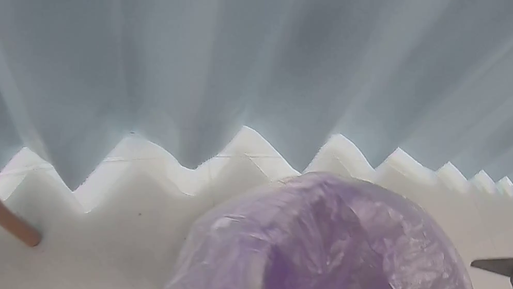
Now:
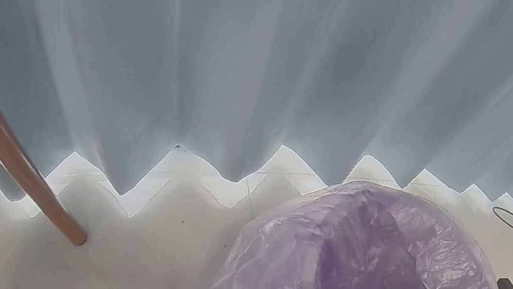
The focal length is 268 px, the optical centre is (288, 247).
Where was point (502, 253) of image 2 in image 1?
[475, 235]
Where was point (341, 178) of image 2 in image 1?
[306, 161]
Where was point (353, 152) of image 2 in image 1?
[320, 133]
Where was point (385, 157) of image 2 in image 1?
[356, 136]
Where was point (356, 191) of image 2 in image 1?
[313, 183]
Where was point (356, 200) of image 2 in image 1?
[311, 195]
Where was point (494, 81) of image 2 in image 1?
[473, 57]
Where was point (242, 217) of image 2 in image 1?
[203, 206]
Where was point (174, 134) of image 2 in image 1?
[126, 121]
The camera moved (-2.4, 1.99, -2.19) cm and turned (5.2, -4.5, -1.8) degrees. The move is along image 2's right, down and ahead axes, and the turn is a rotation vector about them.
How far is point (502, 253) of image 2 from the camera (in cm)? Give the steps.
Same point in image 1: (475, 235)
Lens distortion: too large to triangulate
Depth by eye: about 66.4 cm
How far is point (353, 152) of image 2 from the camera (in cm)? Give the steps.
Same point in image 1: (320, 133)
Lens distortion: too large to triangulate
Depth by eye: about 43.7 cm
